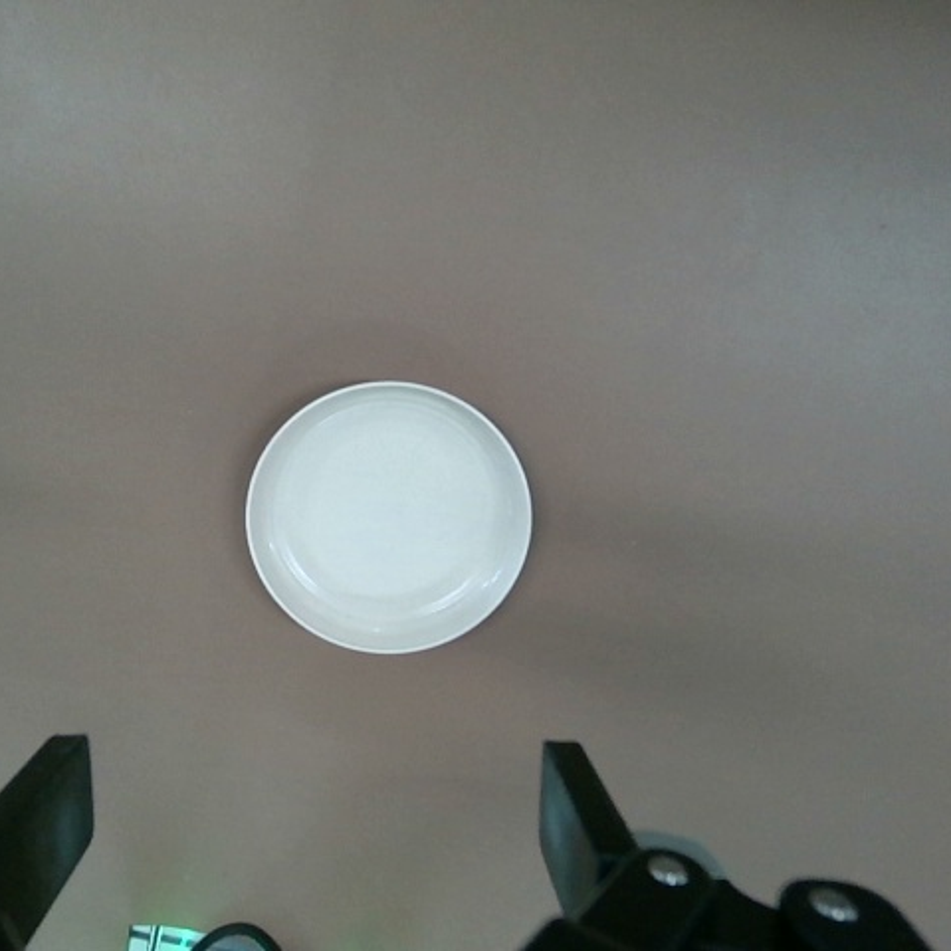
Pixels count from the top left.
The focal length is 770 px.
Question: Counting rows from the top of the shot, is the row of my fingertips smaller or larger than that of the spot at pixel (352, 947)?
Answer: Smaller.

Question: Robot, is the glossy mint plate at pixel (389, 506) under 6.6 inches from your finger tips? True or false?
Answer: False.

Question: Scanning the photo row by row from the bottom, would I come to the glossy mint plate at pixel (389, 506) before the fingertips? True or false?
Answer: False.

